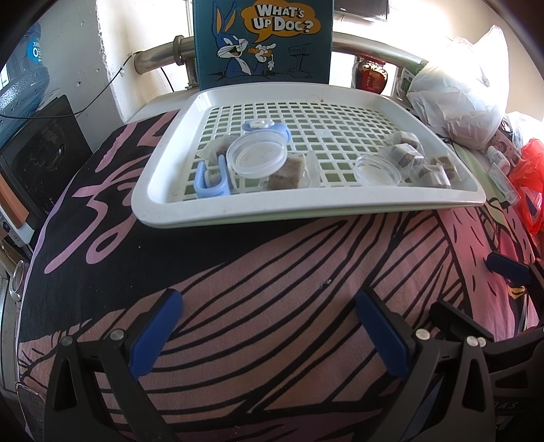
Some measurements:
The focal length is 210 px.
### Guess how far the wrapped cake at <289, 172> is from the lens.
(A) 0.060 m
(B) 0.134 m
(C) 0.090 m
(B) 0.134 m

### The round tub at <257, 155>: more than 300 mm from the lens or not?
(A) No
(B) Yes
(A) No

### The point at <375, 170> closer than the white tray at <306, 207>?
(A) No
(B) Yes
(A) No

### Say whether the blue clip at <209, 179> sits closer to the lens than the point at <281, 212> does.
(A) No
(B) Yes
(A) No

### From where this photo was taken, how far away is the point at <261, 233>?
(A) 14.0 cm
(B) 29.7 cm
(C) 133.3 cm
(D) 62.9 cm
(A) 14.0 cm

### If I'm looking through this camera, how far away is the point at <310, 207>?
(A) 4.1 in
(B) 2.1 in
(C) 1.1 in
(A) 4.1 in

